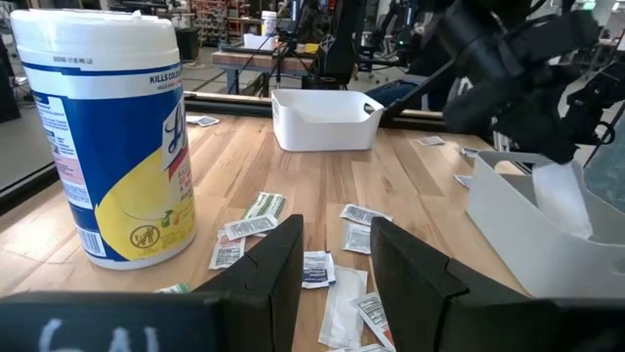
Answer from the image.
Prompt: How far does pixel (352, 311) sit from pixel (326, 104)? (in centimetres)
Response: 49.6 cm.

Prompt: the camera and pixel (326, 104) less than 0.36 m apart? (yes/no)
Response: No.

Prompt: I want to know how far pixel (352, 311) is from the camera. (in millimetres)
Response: 275 mm.

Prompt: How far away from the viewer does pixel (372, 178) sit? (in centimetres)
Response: 50.6 cm.

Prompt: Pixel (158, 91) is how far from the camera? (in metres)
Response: 0.246 m.

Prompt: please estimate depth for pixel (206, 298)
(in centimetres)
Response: 3.4 cm.

